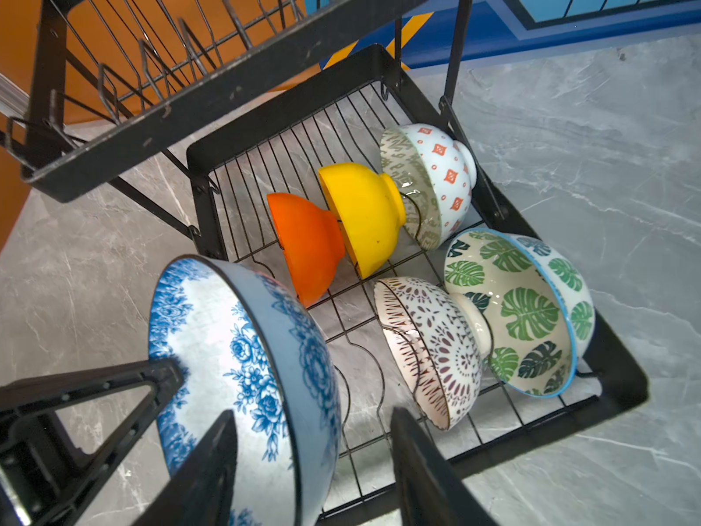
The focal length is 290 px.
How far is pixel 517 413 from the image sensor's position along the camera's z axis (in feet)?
0.914

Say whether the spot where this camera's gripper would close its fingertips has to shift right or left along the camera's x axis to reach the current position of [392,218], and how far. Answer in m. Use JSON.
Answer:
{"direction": "right", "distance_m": 0.046}

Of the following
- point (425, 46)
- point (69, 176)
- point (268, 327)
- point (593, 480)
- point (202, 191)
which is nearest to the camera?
point (268, 327)

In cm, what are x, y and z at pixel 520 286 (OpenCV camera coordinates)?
(14.5, 1.9, 27.7)

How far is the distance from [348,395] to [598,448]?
0.669 feet

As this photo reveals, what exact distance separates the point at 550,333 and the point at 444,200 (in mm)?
131

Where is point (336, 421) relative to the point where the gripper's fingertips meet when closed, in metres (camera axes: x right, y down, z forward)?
(0.005, 0.009, 0.021)

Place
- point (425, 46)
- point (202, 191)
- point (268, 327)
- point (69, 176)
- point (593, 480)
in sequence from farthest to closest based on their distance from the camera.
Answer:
point (425, 46) → point (202, 191) → point (593, 480) → point (69, 176) → point (268, 327)

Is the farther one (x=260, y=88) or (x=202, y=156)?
(x=202, y=156)

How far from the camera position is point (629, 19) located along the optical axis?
40.7cm

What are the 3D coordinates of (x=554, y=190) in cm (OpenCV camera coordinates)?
(21.5, -7.3, 34.4)

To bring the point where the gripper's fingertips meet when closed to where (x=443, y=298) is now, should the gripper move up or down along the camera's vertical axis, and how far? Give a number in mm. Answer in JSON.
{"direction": "up", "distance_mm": 26}

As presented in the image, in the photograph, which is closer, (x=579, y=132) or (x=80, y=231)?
(x=579, y=132)

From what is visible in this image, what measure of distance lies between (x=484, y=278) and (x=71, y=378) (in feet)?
1.007

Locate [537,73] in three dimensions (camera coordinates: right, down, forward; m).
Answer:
(0.233, -0.223, 0.400)

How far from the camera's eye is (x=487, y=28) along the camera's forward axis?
0.415m

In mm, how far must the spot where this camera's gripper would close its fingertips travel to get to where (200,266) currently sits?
81

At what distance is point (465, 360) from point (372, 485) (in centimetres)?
15.9

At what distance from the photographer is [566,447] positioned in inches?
10.61

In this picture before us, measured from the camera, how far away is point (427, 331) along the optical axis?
0.196 m

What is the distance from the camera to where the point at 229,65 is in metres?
0.117

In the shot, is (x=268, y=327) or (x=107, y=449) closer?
(x=268, y=327)

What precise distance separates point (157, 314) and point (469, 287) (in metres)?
0.261

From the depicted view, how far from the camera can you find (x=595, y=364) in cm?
25.8

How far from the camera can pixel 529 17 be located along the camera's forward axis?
40.4 centimetres

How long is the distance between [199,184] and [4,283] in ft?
1.337

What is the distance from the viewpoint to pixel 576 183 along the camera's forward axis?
13.53 inches
